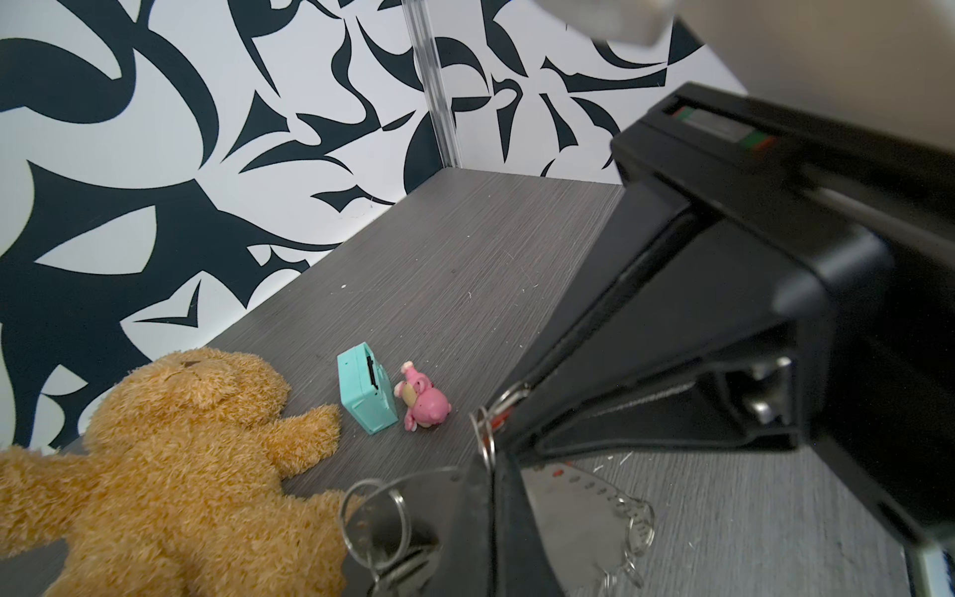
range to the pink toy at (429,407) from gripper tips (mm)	225
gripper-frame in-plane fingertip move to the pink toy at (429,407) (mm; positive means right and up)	-52, -143
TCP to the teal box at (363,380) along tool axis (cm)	18
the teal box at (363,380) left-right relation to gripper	left
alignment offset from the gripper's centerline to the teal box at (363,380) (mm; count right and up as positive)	-112, -121
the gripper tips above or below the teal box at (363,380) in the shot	below
